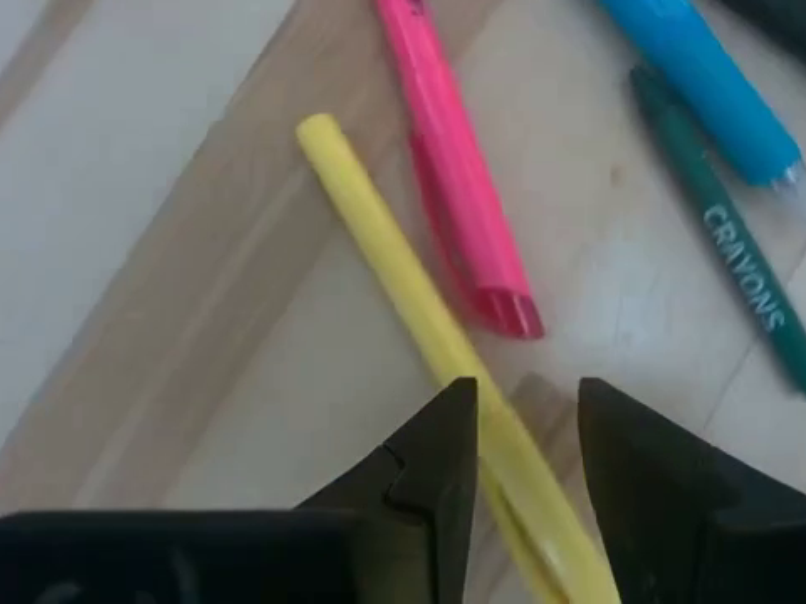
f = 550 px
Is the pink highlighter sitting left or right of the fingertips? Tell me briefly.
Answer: left
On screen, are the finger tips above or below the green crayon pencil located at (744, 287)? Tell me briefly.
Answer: In the picture, the finger tips are below the green crayon pencil located at (744, 287).
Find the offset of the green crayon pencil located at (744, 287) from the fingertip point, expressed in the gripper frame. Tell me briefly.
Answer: The fingertips need to go 5.2cm right, 1.5cm up and 2.5cm forward.
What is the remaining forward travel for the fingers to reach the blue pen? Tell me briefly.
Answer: About 3.5cm along the axis.
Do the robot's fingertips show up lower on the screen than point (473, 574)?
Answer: No.
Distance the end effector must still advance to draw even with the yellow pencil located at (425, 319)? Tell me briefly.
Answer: Still 1.4cm.
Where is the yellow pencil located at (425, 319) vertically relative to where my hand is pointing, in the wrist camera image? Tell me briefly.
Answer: Around 1.1cm up, I think.
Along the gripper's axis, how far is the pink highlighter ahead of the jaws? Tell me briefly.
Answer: Still 2.5cm.
